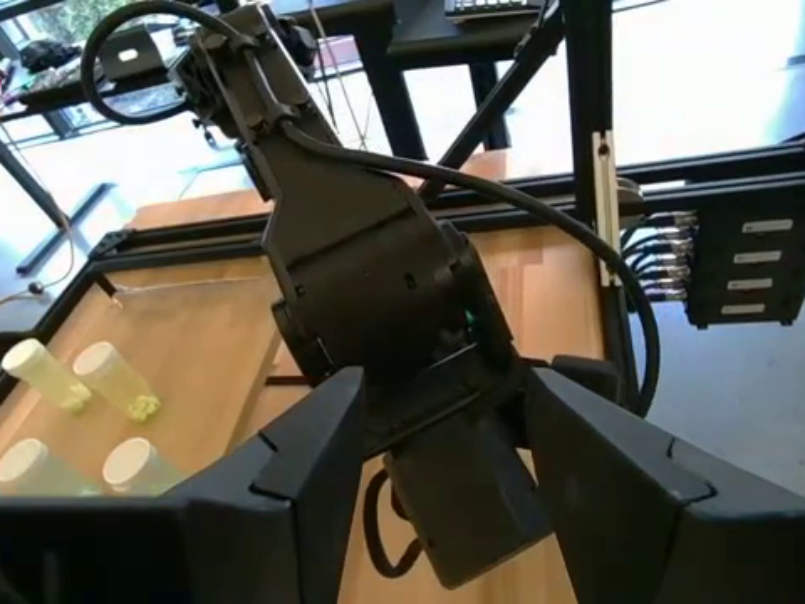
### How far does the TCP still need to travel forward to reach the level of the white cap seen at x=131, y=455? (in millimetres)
I'd say 139 millimetres.

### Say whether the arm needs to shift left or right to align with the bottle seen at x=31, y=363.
My answer: left.

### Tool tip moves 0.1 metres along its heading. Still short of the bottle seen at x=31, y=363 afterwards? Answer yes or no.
yes

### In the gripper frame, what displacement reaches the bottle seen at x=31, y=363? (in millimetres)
In the end effector's own frame, reaching the bottle seen at x=31, y=363 takes a move of 261 millimetres left, 106 millimetres down and 235 millimetres forward.

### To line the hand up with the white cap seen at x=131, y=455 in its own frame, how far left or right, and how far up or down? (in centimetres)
To center the white cap seen at x=131, y=455 on the tool axis, the gripper moves 14.7 centimetres left and 11.2 centimetres down.

